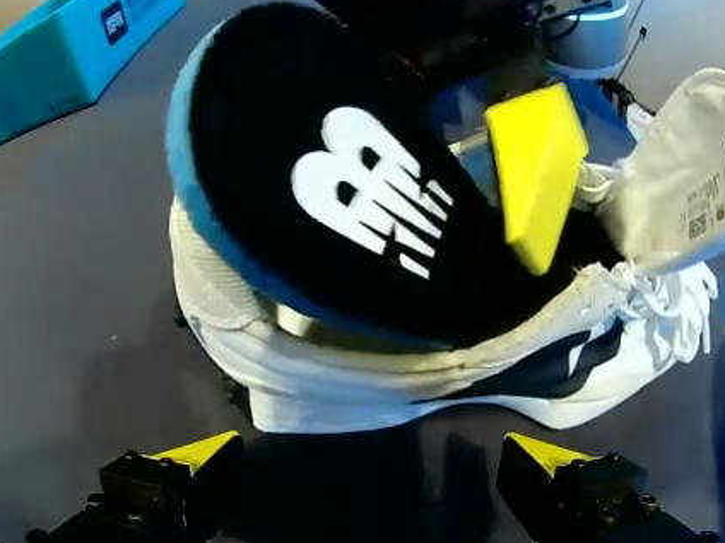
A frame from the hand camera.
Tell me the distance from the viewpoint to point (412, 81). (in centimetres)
I'd say 11.6 centimetres.
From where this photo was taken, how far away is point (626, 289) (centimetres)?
The camera is 8.8 centimetres from point (626, 289).
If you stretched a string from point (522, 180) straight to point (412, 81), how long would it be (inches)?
About 2.7 inches.
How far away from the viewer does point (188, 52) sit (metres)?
About 0.360 metres.
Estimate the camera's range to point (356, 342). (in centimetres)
Roughly 10.0 centimetres from the viewpoint.
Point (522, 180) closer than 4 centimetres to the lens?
no
